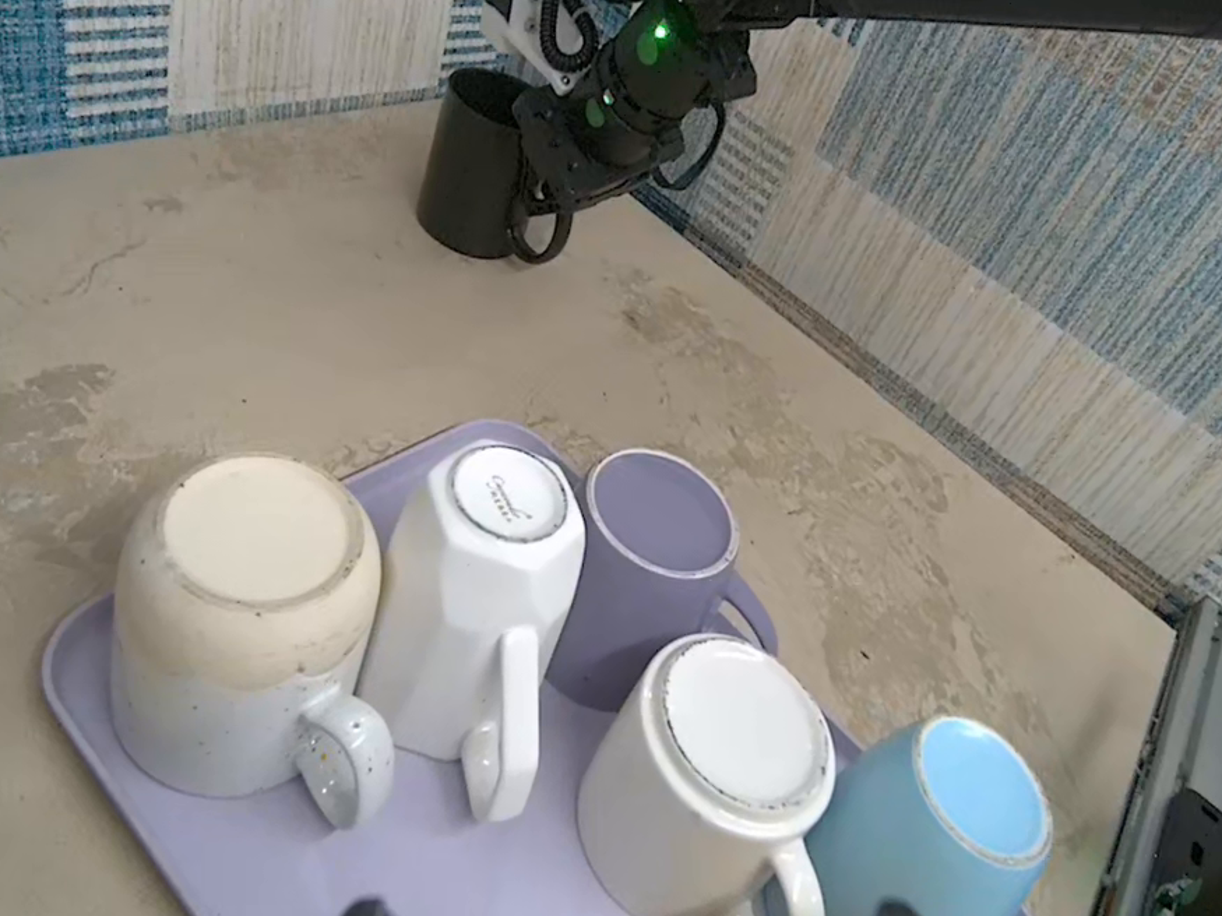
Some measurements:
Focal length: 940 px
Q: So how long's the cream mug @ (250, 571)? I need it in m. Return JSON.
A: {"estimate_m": 0.117}
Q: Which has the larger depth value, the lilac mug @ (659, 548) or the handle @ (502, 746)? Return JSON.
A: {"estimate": "lilac mug"}
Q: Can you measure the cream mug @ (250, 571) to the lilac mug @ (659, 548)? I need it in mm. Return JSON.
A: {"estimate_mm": 166}
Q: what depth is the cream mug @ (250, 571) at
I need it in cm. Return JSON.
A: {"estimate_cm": 31.7}
